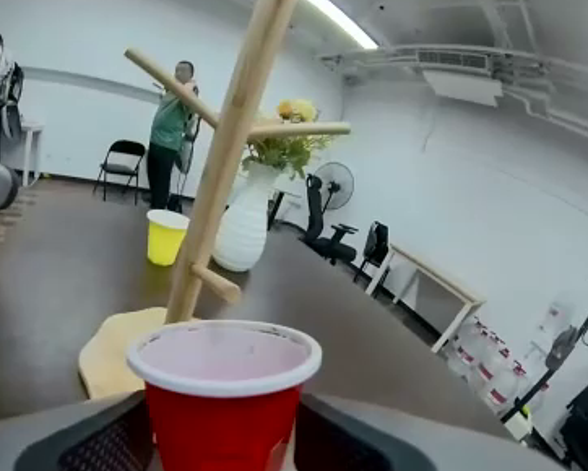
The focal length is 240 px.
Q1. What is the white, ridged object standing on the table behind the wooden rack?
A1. It is a vase holding flowers.

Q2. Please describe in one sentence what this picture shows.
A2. A gripper holds a cup near a wooden mug tree on a dark table, with another cup and a vase of flowers nearby, while a person, chairs and a fan are visible in the room behind.

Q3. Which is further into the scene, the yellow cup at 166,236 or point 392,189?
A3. point 392,189

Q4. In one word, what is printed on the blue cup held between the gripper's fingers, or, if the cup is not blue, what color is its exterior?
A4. Red

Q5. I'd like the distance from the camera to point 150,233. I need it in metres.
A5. 0.3

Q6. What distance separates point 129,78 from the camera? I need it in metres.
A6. 2.4

